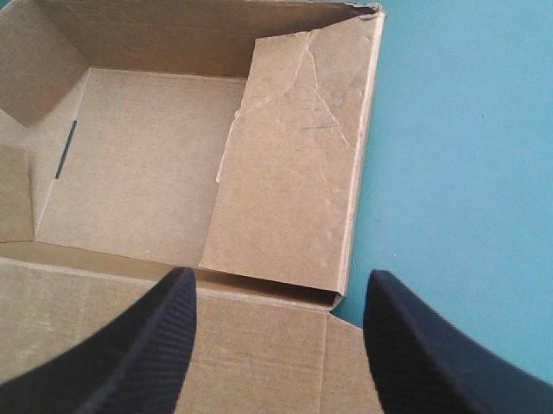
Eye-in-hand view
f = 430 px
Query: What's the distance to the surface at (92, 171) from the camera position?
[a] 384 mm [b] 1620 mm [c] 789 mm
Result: a
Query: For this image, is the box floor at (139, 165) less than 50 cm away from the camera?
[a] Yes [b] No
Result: a
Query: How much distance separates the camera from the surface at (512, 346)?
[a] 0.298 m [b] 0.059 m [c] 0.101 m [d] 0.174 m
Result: a
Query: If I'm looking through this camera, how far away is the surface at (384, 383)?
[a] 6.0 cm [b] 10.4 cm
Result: b
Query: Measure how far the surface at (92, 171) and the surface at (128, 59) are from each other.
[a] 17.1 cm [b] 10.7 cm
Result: b
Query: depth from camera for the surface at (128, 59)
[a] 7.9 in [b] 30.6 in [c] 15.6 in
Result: c
